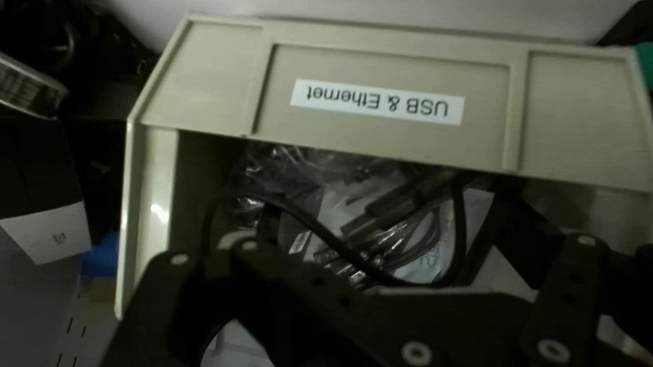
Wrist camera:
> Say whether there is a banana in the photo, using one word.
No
> Estimate the distance between the camera and the spot at pixel column 299, row 113.
~17 cm
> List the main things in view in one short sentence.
A labeled beige bin holding cables and clear plastic bags is in view, with black gripper parts in front of it.
> What's the 3D distance the box @ column 357, row 67 to the spot at pixel column 345, row 37?
~2 cm
> Depth to the box @ column 357, row 67, please.
~17 cm
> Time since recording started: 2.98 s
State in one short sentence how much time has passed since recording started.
2.98 s have passed since recording started.
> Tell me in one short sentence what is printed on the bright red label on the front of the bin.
The label is white, not red, and it reads "USB & Ethernet".
